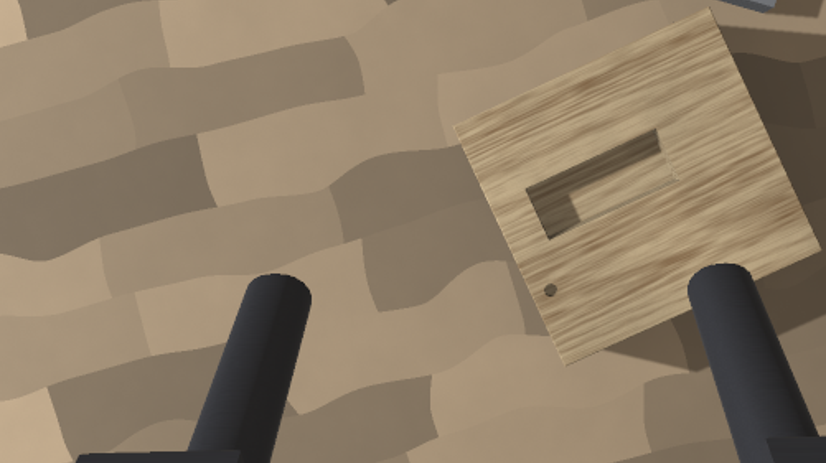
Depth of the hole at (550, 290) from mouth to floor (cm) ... 0.5
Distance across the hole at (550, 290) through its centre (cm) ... 0.6
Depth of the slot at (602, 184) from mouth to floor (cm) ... 1.6
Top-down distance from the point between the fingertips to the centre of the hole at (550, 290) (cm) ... 4.8
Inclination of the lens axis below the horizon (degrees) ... 80
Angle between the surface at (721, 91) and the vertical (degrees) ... 90
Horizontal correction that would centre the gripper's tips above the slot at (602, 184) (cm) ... 4.1
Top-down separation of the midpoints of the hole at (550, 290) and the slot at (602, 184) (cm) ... 5.7
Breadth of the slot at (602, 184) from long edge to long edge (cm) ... 2.8
